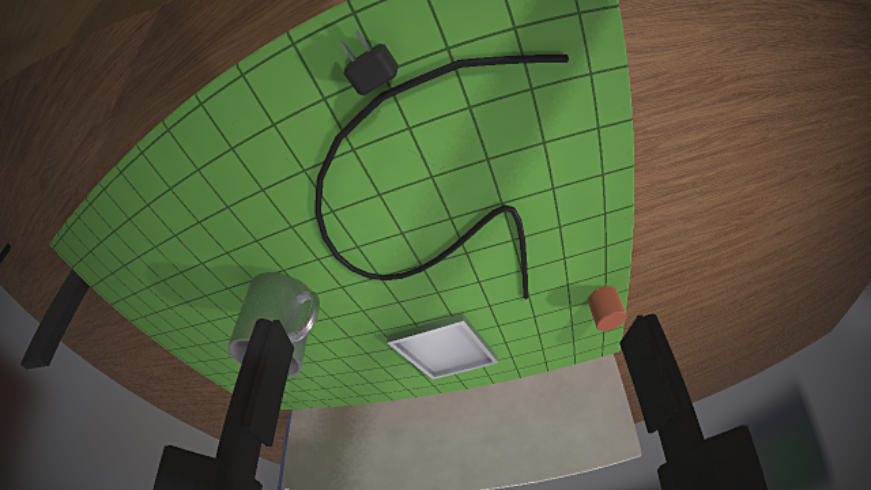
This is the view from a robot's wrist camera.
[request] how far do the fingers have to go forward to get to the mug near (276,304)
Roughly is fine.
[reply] 17 cm.
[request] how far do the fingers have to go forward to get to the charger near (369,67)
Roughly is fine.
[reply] 18 cm.
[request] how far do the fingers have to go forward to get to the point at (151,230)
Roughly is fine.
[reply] 20 cm.
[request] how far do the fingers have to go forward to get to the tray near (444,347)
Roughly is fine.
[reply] 21 cm.
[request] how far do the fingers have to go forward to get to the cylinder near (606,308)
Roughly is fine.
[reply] 18 cm.
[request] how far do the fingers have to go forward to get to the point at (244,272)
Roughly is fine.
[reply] 21 cm.
